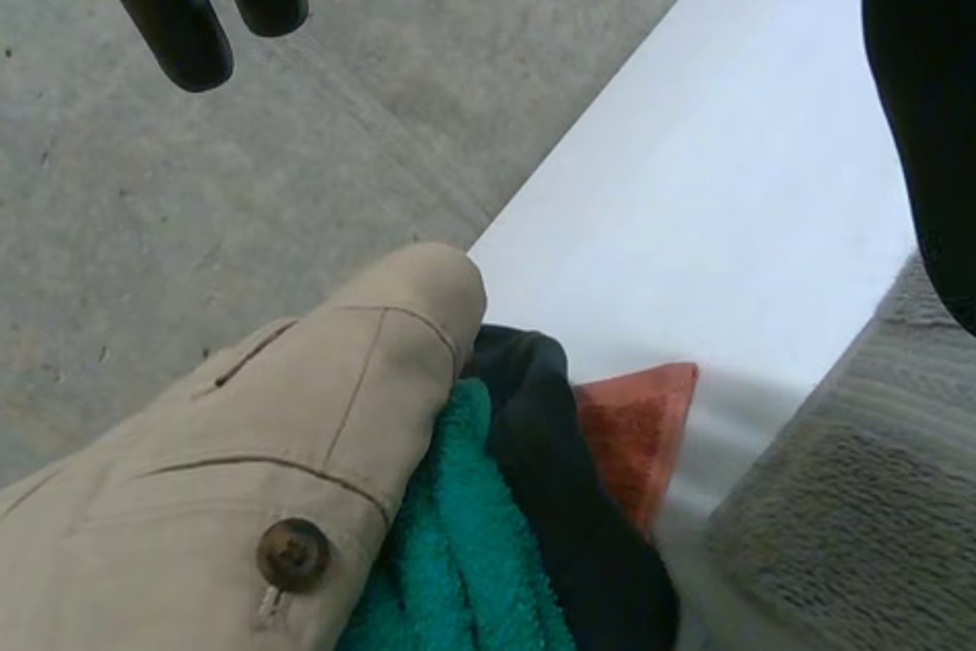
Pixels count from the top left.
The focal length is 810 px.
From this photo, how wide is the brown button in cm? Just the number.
1.4
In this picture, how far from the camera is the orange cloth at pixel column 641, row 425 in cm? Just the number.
29.4
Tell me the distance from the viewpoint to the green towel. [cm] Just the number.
19.2
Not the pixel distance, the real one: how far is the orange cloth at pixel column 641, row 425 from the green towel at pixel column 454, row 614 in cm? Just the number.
12.1
